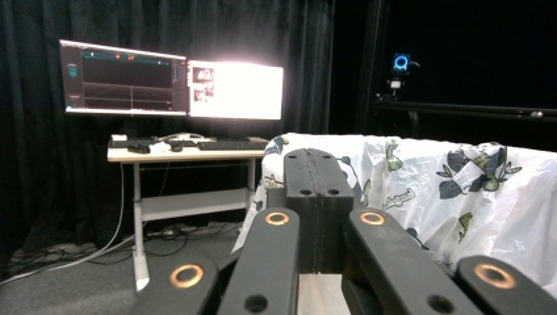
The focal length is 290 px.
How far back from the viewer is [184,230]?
2.08m

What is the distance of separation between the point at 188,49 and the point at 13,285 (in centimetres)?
160.5

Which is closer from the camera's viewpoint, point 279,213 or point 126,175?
point 279,213

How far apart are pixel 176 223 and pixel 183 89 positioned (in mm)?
989

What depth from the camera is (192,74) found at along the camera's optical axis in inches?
66.86

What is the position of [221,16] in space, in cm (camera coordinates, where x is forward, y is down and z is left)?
(192.9, -96.6, 39.3)

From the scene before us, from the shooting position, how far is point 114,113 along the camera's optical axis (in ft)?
5.00

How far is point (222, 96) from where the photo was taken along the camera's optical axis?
1.77 metres

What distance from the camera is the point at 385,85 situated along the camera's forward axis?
55.62 inches

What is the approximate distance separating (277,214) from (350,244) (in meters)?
0.02

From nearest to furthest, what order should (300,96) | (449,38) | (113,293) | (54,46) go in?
(449,38) < (113,293) < (54,46) < (300,96)

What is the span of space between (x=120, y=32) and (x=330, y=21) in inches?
61.31

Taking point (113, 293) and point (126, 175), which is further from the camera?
point (126, 175)

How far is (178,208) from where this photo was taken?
180.2 centimetres

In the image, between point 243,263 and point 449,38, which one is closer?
point 243,263

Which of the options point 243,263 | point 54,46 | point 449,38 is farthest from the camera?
point 54,46

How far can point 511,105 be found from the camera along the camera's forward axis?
96.1 centimetres

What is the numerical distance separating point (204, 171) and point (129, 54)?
33.22 inches

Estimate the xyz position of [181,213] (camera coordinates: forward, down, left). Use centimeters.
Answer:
(182.0, 35.1, 62.2)

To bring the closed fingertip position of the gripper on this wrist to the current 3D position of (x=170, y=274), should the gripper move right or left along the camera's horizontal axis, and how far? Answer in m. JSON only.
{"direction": "left", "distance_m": 0.031}

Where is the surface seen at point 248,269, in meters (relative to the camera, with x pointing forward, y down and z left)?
(0.055, 0.022, 0.006)

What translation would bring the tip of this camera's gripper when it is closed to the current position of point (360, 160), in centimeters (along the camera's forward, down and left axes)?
(11.6, -0.6, -5.6)

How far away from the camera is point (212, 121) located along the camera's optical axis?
1963 millimetres

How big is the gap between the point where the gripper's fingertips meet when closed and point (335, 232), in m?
0.04

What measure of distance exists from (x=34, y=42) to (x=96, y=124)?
1.634ft

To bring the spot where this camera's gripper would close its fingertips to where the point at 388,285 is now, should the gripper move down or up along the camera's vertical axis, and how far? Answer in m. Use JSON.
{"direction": "down", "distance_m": 0.017}

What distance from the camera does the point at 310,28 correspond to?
228.7 cm
